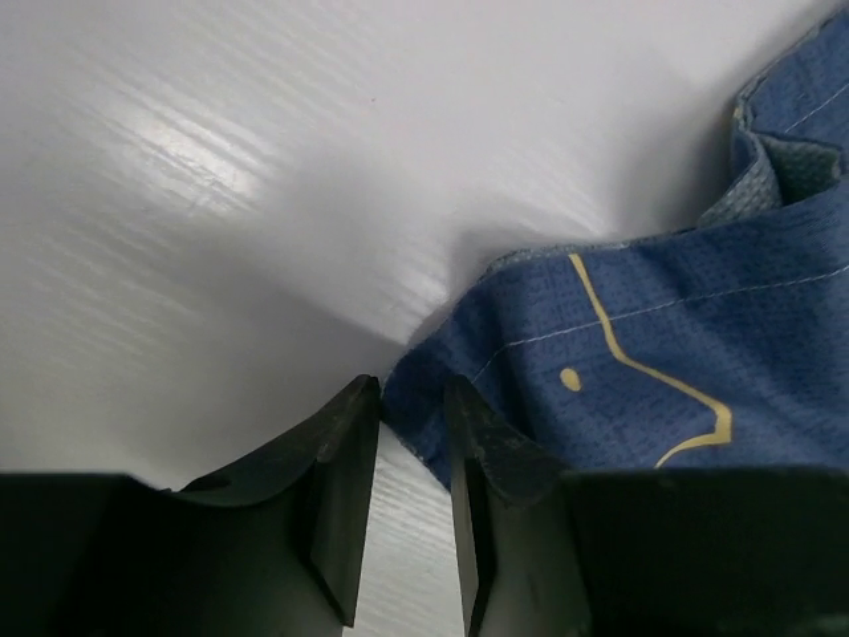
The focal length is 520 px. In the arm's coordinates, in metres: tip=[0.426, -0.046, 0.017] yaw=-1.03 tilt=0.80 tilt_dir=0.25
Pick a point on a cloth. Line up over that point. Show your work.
Cloth: at (691, 348)
Going straight down, the gripper lands at: (408, 382)
Offset right in the picture ≈ 0.073 m
Offset up in the picture ≈ 0.010 m
Picture right, in the arm's axes = (cos(yaw), sin(yaw)) = (cos(-1.03), sin(-1.03)) = (0.515, -0.857)
Picture up, in the arm's axes = (-sin(yaw), cos(yaw)) = (0.857, 0.515)
Move = offset right × picture right + offset up × picture up = 0.073 × (0.515, -0.857) + 0.010 × (0.857, 0.515) = (0.046, -0.057) m
Target = tip + move = (0.426, -0.046) + (0.046, -0.057) = (0.472, -0.103) m
Length of the move = √(0.046² + (-0.057)²) = 0.073 m
Lined up before moving (within 0.02 m)? 0.073 ≥ 0.02, so no
